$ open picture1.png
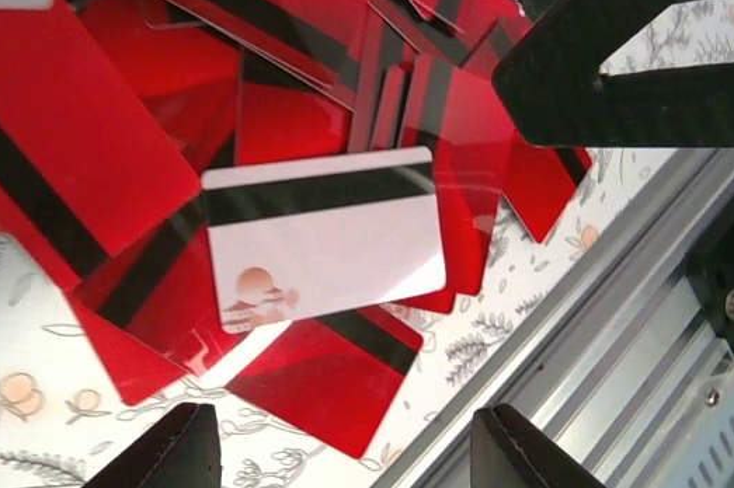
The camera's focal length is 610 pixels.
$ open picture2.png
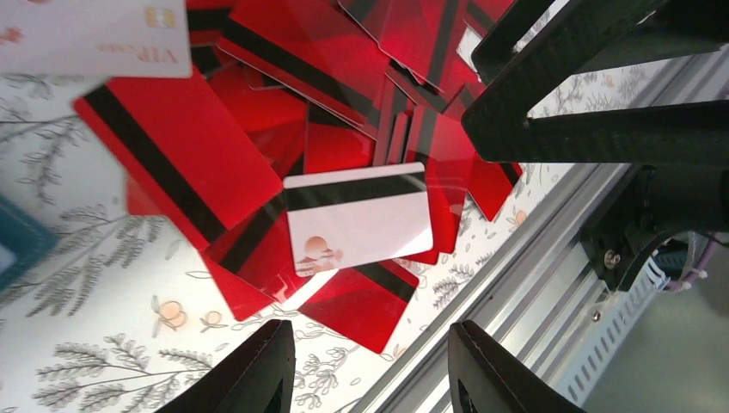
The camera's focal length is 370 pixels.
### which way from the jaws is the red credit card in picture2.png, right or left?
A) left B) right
A

